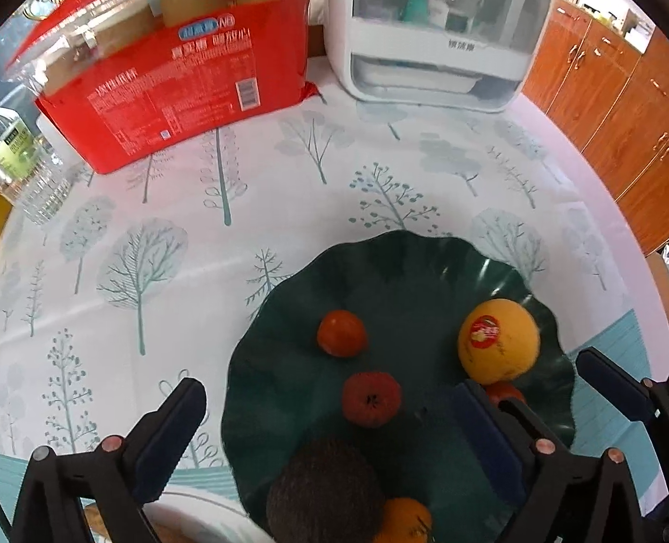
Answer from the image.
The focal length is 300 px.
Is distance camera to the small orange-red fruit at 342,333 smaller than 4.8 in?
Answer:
No.
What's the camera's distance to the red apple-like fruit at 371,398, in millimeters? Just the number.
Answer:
147
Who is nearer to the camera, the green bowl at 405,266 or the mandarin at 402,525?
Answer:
mandarin
